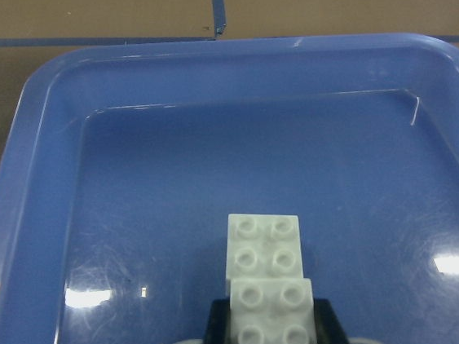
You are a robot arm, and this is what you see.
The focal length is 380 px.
### sideways and vertical correction to aim the gripper at the blue tray seen at [183, 154]?
A) right: 0.047 m, down: 0.072 m
B) left: 0.047 m, down: 0.072 m
C) right: 0.047 m, up: 0.072 m
D) left: 0.047 m, up: 0.072 m
D

### Along the approach axis only, how far from the fingertips to the blue tray seen at [183, 154]?
A) 0.066 m
B) 0.036 m
C) 0.121 m
D) 0.222 m
A

